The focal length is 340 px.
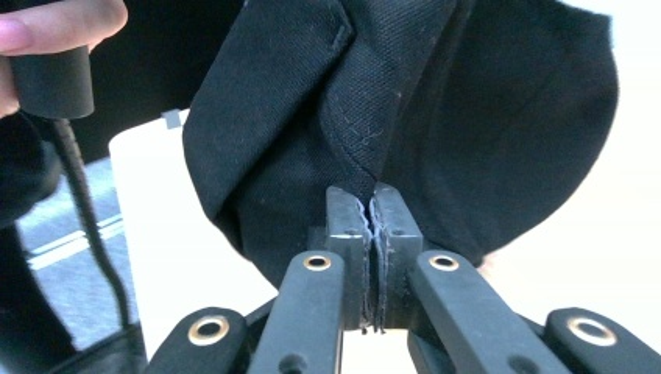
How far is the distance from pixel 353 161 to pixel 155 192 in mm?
272

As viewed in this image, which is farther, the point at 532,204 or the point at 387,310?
the point at 532,204

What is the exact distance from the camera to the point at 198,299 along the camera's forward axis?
222 millimetres

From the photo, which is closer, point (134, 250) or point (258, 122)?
point (258, 122)

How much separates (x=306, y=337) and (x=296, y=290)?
12 millimetres

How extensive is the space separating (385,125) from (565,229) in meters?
0.206

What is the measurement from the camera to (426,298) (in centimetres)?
6.4

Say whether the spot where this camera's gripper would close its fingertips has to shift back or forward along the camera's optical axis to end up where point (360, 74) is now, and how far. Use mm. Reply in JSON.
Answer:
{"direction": "back", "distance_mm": 22}

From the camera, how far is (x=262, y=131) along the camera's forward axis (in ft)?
0.362

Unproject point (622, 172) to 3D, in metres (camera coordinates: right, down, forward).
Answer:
(0.233, -0.012, 0.266)

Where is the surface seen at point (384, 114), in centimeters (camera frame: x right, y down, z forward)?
(1.5, -2.0, 9.2)

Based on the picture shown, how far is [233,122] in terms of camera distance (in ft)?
0.404

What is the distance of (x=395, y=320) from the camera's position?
0.268ft

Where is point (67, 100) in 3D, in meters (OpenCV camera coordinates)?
(-0.105, -0.035, 0.135)

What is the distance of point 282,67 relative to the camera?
0.327ft

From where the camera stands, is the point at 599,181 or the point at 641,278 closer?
the point at 641,278

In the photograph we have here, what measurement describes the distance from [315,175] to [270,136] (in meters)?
0.020

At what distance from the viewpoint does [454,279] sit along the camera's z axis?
0.212 feet

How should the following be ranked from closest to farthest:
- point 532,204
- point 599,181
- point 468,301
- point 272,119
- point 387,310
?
1. point 468,301
2. point 387,310
3. point 272,119
4. point 532,204
5. point 599,181

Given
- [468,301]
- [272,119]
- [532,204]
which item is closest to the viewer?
[468,301]

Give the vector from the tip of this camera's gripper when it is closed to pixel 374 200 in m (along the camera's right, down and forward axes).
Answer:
(0.004, -0.005, -0.014)

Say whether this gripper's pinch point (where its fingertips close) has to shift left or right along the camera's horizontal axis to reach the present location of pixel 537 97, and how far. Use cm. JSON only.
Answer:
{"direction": "right", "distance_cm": 9.2}

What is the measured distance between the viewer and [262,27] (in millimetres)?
103

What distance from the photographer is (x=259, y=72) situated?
10.8 cm

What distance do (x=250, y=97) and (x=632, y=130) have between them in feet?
1.166

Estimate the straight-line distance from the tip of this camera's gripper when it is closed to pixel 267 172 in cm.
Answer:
3.6

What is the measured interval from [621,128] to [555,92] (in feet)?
0.700
